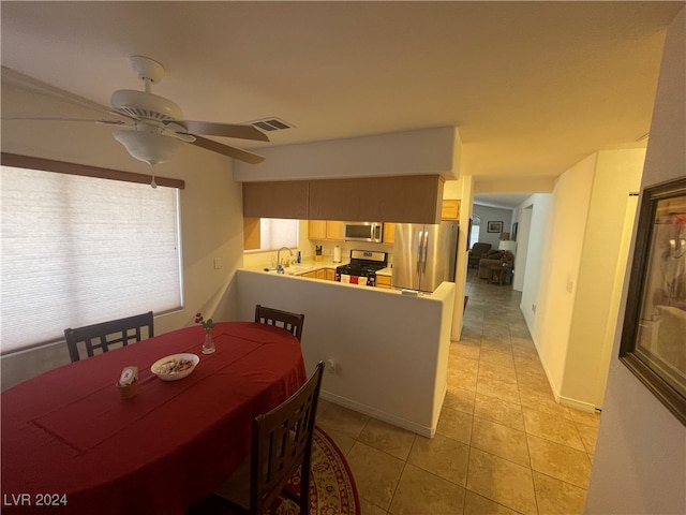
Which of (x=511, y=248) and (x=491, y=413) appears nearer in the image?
(x=491, y=413)

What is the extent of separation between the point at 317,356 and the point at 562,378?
2427 millimetres

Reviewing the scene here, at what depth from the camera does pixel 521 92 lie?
154 cm

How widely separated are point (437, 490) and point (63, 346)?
2.74 metres

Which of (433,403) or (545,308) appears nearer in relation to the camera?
(433,403)

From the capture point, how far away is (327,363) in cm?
268

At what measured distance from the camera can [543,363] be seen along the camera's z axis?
348 centimetres

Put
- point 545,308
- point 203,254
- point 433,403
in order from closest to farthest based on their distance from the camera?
point 433,403
point 203,254
point 545,308

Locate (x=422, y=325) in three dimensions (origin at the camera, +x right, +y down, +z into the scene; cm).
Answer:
(64, 54, 223)

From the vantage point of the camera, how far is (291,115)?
2.01m

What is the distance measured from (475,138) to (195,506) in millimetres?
2964

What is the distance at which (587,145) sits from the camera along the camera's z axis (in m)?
2.38

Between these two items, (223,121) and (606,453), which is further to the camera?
(223,121)

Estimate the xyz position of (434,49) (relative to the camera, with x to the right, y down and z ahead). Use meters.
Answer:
(0.40, -0.90, 1.21)

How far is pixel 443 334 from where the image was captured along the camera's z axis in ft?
7.59

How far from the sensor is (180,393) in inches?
54.4

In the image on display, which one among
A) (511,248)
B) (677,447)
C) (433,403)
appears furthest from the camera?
(511,248)

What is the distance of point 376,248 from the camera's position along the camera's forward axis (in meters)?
4.63

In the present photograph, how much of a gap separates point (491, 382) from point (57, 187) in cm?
421

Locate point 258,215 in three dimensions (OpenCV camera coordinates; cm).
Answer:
(-98, -49, 325)

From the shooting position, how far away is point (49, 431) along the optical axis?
1093 mm

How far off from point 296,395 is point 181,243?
6.96ft

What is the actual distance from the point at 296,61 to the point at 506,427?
10.2 ft
